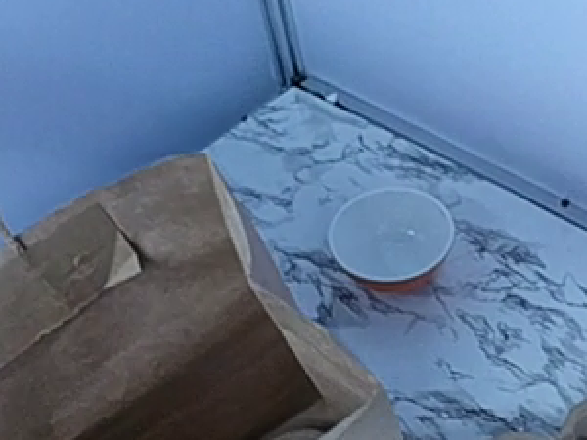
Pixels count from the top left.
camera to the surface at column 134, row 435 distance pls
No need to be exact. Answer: About 14 inches.
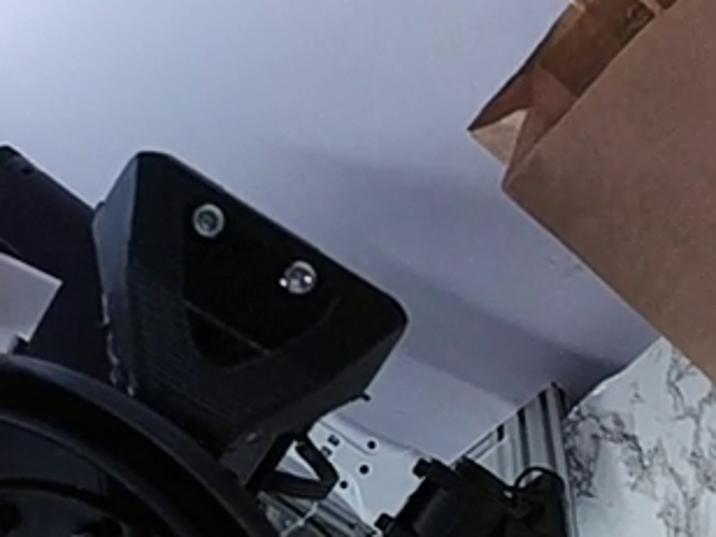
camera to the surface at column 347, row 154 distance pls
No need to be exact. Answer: About 27 inches.
